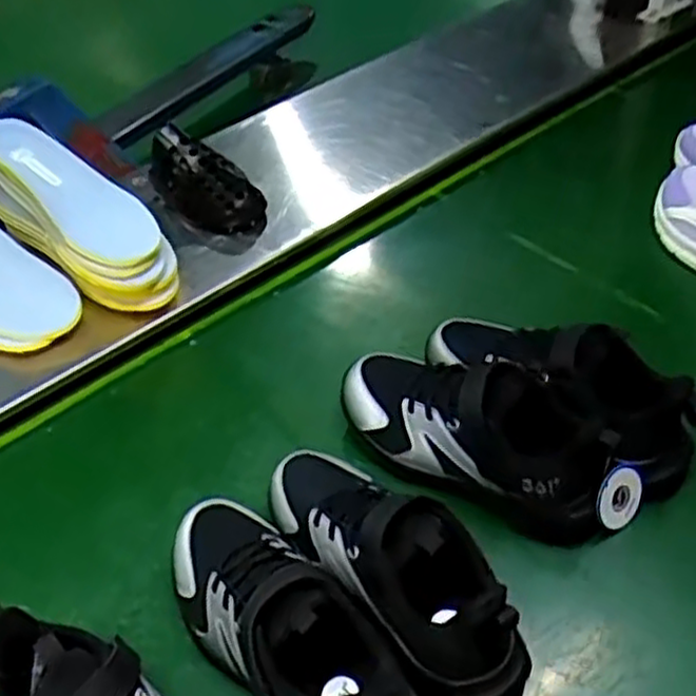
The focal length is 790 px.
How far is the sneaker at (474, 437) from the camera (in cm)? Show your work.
Opposite edges: (351, 364), (639, 510)
Actual size across the line of sight ≈ 24.0 cm
Size in the image = sqrt((639 - 351)^2 + (510 - 364)^2) = 323 px
Distance = focal length * actual size / size in the image = 790 * 24.0 / 323 = 58.7 cm
